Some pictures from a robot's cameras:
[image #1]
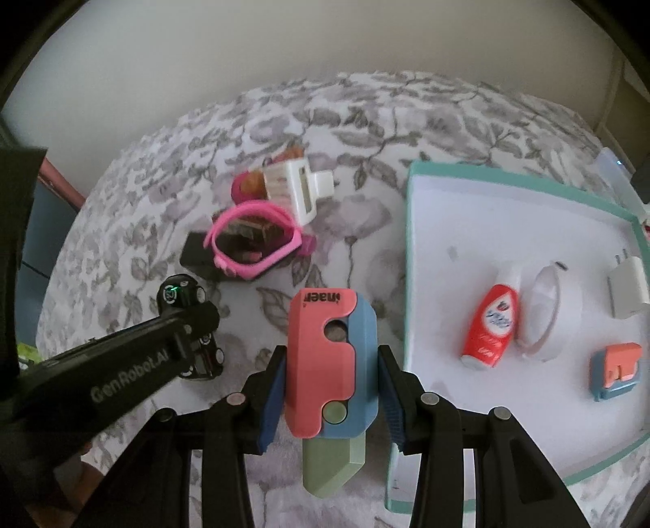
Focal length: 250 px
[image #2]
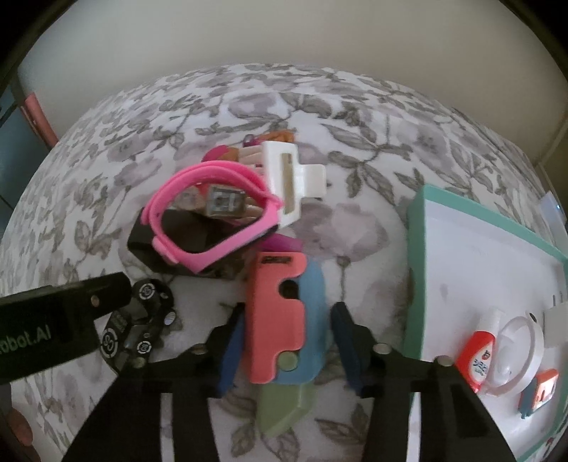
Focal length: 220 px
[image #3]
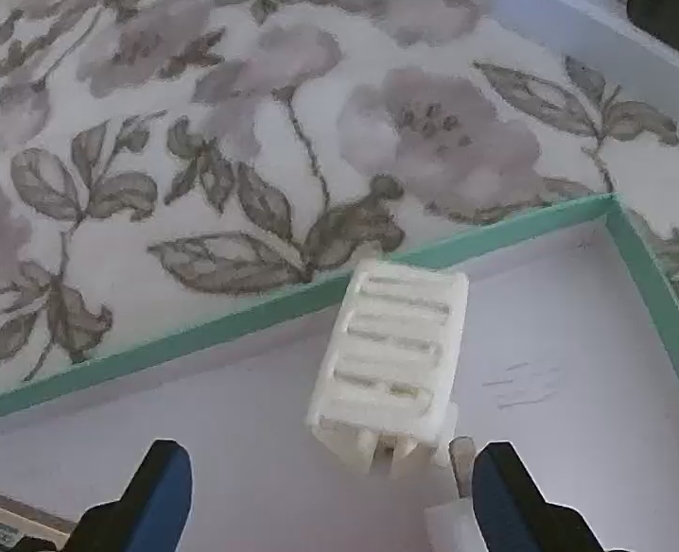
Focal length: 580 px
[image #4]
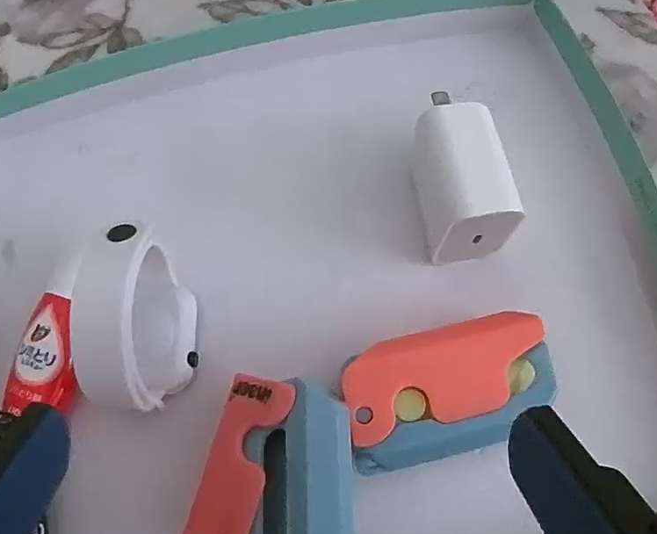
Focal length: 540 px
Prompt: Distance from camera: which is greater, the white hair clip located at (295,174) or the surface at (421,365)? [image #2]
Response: white hair clip located at (295,174)

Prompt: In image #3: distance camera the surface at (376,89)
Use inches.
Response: 9.0

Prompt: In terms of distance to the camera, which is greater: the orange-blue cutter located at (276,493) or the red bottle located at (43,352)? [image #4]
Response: red bottle

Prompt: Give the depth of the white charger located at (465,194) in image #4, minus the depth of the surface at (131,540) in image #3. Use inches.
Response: 3.3

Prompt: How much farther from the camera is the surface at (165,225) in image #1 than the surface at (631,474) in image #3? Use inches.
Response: 4.0

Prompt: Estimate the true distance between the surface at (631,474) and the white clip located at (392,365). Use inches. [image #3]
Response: 3.5

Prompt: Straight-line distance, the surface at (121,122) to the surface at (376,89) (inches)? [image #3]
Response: 4.4

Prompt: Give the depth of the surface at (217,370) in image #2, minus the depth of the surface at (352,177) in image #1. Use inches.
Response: -5.8

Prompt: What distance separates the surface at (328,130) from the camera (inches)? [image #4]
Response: 8.6

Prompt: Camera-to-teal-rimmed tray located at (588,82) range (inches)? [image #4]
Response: 7.9

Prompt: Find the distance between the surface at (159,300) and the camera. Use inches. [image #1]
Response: 5.2

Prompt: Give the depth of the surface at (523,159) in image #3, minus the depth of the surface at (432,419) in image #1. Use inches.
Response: 5.6

